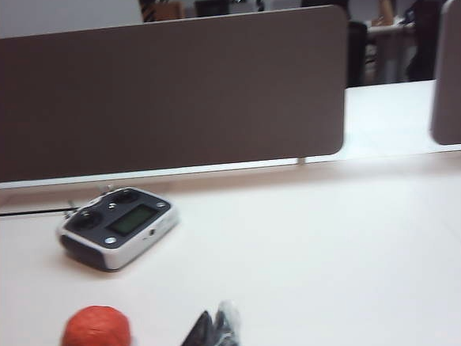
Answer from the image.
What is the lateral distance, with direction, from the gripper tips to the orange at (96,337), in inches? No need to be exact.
6in left
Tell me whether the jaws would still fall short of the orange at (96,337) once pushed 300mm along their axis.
nope
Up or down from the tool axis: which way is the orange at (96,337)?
down
